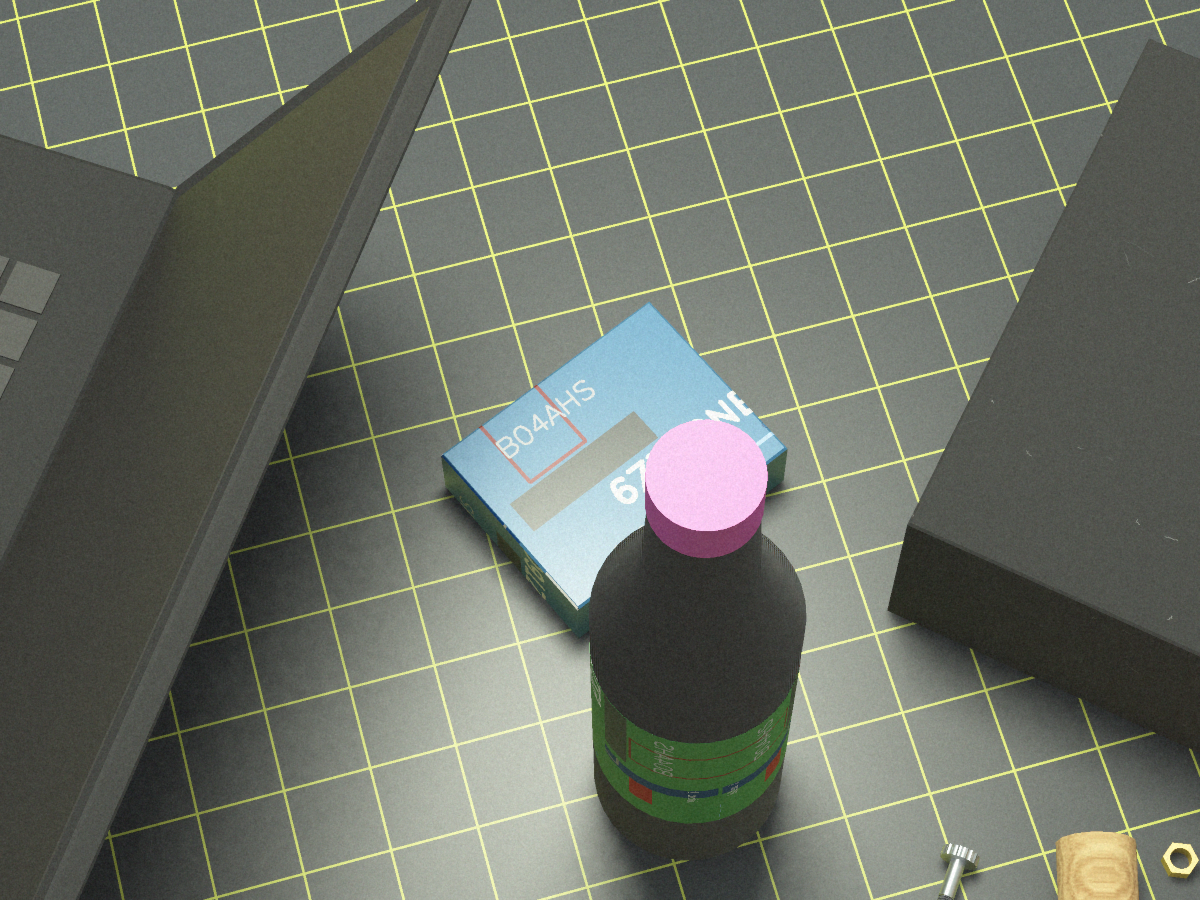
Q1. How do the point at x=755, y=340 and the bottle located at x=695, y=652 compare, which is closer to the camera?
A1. The bottle located at x=695, y=652.

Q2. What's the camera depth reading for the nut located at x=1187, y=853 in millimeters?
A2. Approximately 880mm.

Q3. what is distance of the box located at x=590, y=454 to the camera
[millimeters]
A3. Approximately 913mm.

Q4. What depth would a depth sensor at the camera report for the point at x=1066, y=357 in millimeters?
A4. Approximately 875mm.

